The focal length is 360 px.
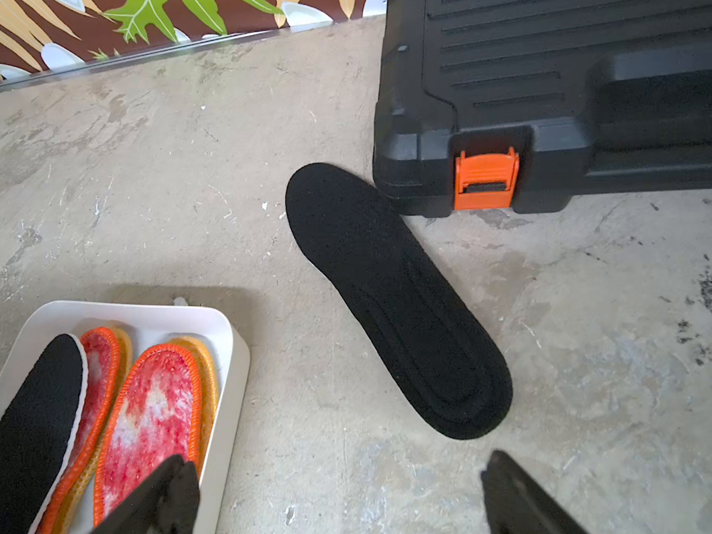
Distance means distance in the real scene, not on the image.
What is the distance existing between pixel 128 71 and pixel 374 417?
0.509m

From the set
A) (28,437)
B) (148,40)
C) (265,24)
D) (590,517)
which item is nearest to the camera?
(590,517)

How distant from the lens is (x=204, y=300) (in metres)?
0.294

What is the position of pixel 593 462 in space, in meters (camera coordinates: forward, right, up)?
(0.208, 0.131, -0.101)

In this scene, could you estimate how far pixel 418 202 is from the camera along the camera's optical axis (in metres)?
0.257

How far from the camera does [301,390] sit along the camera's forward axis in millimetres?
250

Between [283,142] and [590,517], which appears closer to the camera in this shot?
[590,517]

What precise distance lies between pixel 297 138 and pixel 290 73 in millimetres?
92

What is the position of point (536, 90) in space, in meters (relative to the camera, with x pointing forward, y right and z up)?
(0.217, 0.104, 0.096)

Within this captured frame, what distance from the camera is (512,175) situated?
0.225 metres

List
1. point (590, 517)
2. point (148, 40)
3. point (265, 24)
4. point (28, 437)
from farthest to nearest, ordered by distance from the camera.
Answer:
point (148, 40) > point (265, 24) > point (28, 437) > point (590, 517)

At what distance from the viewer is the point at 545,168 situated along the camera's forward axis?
218mm

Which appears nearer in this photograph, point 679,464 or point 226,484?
point 679,464

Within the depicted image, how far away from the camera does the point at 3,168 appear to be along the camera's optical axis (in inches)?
16.63

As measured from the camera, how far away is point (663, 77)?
21.5 cm

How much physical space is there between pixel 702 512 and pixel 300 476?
21.3cm

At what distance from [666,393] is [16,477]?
0.405 meters

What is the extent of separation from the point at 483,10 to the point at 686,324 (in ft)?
0.749

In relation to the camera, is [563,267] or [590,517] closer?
[590,517]

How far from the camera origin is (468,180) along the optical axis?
0.763ft

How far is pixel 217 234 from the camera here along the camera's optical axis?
32.0cm

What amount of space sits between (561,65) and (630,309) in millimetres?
146

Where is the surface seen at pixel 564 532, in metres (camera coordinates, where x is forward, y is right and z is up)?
(0.067, 0.037, -0.045)
